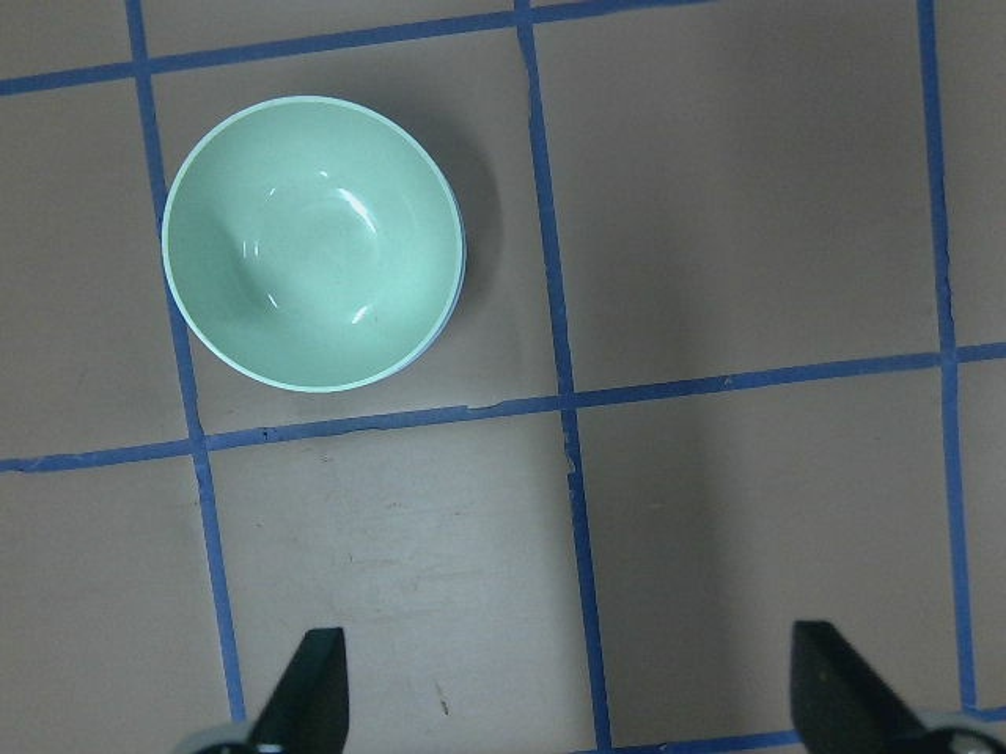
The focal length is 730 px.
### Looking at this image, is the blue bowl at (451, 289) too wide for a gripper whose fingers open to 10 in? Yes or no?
No

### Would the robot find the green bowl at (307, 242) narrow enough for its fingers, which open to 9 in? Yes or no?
Yes

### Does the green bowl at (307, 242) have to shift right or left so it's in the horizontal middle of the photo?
right

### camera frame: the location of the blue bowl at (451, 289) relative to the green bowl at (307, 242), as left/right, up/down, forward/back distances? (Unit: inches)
3.6 to the right, then 1.4 down, then 2.3 back

